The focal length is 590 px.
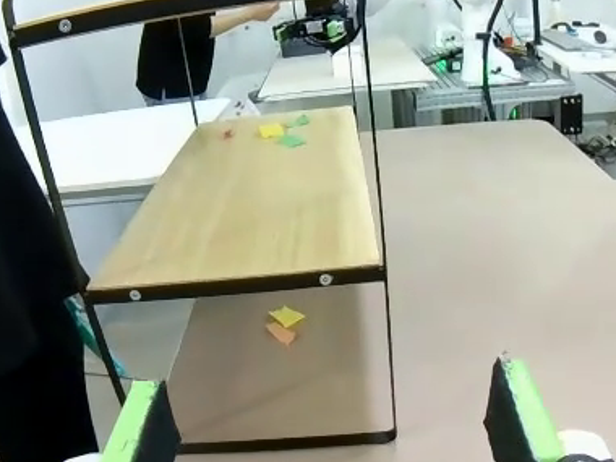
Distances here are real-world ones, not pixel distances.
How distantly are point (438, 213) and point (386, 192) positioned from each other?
0.10 m

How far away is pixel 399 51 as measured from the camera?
2378 mm

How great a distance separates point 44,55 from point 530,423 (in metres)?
2.31

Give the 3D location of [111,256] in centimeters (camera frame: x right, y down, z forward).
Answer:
(-14.5, 2.0, 41.6)

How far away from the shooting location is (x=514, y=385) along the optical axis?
0.404 ft

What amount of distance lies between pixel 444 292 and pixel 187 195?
0.29m

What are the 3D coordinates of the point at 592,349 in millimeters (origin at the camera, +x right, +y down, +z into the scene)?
(265, 111, 496)

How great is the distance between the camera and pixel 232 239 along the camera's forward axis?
41.9cm

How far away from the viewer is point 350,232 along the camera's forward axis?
0.41 meters

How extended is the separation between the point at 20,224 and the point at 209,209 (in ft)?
1.01

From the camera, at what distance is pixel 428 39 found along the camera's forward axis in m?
2.96

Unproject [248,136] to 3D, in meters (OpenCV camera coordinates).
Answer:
(-0.065, -0.104, 0.643)

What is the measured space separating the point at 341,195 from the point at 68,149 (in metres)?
1.05

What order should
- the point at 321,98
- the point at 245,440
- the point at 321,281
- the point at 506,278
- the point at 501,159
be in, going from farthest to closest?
the point at 321,98 → the point at 501,159 → the point at 506,278 → the point at 245,440 → the point at 321,281

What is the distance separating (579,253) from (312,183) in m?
0.36

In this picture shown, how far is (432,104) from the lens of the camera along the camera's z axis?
2015 mm

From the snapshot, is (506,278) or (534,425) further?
(506,278)

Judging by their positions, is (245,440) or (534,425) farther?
(245,440)

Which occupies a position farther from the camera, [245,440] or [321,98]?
[321,98]

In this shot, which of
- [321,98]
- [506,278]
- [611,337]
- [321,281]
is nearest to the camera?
[321,281]

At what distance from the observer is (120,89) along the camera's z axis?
2823 mm

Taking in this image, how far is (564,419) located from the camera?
0.43 m

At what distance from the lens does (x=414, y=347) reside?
1.768 feet
